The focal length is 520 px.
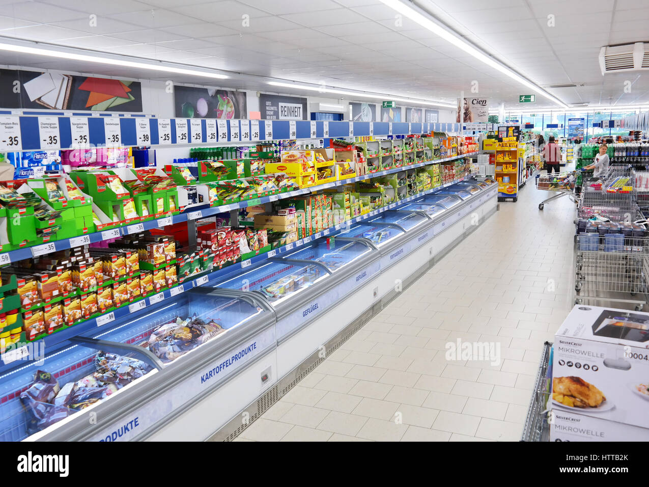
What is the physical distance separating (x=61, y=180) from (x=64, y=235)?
0.34 m

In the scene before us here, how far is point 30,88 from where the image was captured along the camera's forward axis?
32.9 ft

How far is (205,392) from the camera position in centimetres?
337

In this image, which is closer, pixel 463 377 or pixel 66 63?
pixel 463 377

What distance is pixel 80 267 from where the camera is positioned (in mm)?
2978

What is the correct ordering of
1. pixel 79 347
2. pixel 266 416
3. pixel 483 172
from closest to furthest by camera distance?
pixel 79 347
pixel 266 416
pixel 483 172

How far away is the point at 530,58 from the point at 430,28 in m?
4.35

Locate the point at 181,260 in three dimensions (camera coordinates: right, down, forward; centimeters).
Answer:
(-104, 12, 375)

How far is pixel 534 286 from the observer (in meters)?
6.98

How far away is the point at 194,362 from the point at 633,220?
17.8 feet

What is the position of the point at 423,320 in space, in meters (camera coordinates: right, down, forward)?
(1.11, 0.86, 5.80)

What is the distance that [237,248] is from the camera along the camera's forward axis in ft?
14.1

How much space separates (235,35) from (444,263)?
4.68m

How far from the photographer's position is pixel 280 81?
13.4 metres

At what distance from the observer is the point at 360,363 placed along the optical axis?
186 inches

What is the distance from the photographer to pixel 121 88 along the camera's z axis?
11937 mm

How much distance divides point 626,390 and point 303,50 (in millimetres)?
7995

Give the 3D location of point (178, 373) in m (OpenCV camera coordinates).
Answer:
(-0.89, 0.80, 3.16)

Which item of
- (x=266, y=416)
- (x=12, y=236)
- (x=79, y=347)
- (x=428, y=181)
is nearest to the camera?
(x=12, y=236)

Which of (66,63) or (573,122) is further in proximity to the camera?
(573,122)

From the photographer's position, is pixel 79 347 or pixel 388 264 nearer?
pixel 79 347

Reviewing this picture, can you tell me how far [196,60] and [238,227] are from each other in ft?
20.9

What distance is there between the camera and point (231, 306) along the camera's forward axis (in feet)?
13.3
